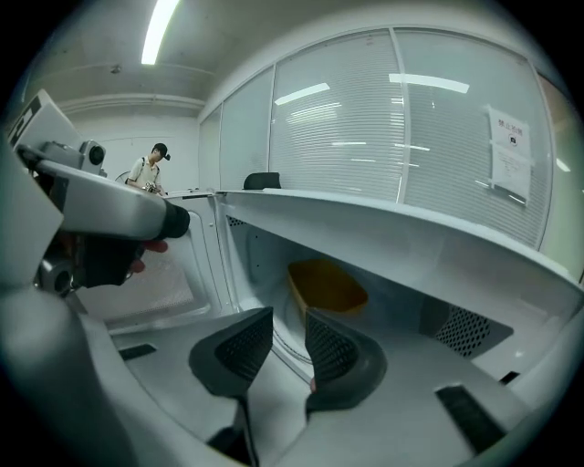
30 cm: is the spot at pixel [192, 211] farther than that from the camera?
No
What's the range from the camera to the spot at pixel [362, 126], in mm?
651 mm
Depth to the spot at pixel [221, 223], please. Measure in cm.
18.6 cm
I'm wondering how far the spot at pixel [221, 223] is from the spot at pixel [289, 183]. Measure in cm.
100.2 cm
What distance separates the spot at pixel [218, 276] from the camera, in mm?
207 mm
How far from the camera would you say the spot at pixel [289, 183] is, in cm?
108.9 cm
